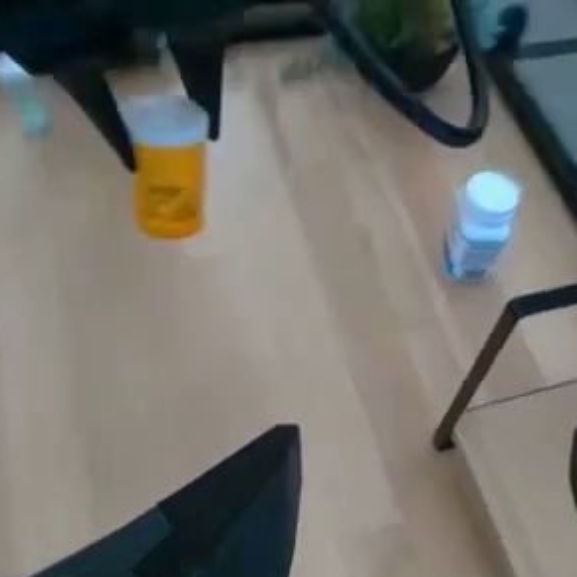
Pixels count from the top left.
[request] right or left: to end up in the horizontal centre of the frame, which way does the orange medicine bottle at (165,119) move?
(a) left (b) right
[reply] (b) right
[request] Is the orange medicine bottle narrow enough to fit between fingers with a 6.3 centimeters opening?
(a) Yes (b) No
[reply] (a) Yes
